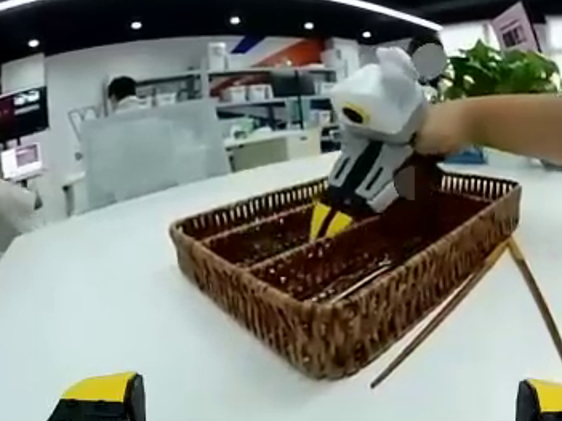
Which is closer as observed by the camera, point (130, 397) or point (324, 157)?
point (130, 397)

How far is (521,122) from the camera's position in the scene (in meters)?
0.255

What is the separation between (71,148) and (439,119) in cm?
518.6

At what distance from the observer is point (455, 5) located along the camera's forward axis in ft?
11.916

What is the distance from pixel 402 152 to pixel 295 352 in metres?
0.210

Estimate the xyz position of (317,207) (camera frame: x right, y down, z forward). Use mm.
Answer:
(38, -3, 348)

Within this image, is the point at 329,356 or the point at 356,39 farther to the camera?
the point at 356,39

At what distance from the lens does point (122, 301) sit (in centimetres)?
30.7

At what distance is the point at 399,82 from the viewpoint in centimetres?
27.0

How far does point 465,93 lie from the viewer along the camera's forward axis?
67.6cm

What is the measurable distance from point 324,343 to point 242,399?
57 millimetres

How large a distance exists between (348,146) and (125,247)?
35.5 centimetres

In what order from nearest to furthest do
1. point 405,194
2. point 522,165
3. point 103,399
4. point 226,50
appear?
point 103,399 < point 405,194 < point 522,165 < point 226,50

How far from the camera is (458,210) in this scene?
0.338 metres

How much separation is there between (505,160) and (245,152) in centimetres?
297.4

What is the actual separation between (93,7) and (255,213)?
4650mm

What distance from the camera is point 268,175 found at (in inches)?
35.51

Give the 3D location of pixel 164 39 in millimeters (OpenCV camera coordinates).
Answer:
(-1946, -2684, 4689)

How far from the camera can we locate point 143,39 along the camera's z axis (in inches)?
176.03

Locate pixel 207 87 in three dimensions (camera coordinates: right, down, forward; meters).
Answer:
(-1.224, -1.951, 5.107)

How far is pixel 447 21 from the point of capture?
4.317 meters

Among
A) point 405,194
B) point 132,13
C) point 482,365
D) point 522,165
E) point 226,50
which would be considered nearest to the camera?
point 482,365
